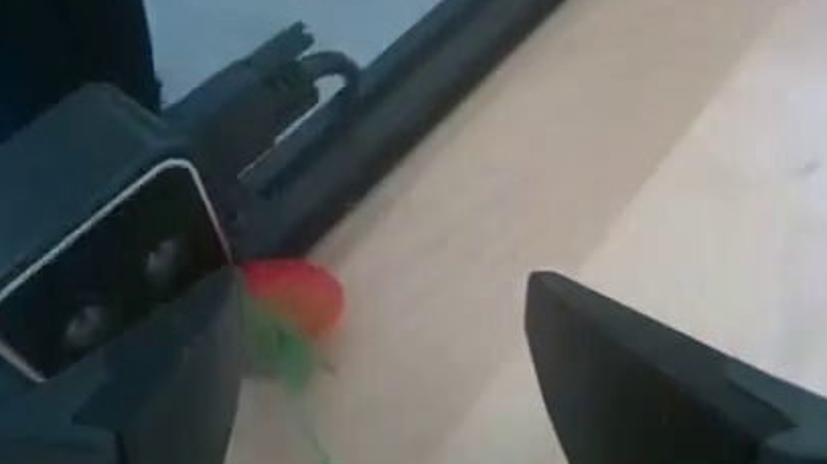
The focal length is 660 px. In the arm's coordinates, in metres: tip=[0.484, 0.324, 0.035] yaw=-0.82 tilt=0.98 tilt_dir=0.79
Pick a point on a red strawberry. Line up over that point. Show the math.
Red strawberry: pixel (292, 300)
Where the gripper would land: (381, 395)
Gap right in the image ≈ -0.018 m
Gap up in the image ≈ 0.018 m
Image right, in the arm's axes = (cos(yaw), sin(yaw)) = (cos(-0.82), sin(-0.82)) = (0.682, -0.731)
Image up, in the arm's axes = (-sin(yaw), cos(yaw)) = (0.731, 0.682)
Move = gap right * image right + gap up * image up = -0.018 * (0.682, -0.731) + 0.018 * (0.731, 0.682) = (0.001, 0.025) m
Goal = tip + move = (0.484, 0.324) + (0.001, 0.025) = (0.485, 0.349) m
Distance to move = sqrt(0.001^2 + 0.025^2) = 0.025 m
Already lined up (within 0.02 m)? 0.025 >= 0.02, so no
